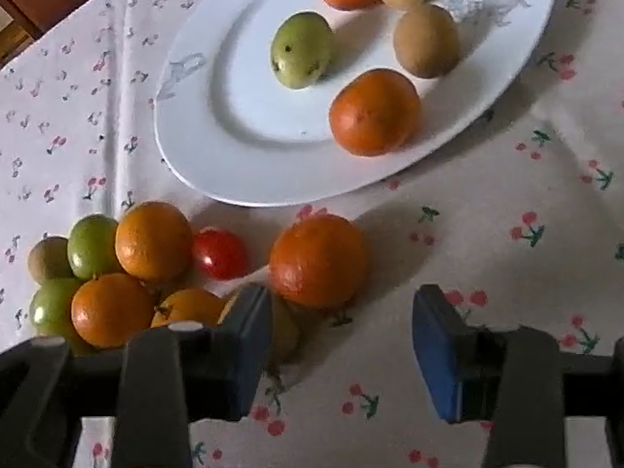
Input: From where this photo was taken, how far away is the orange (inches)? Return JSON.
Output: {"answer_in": 7.7}
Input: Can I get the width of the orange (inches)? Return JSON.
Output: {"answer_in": 1.3}
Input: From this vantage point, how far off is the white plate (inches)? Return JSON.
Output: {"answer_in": 10.7}
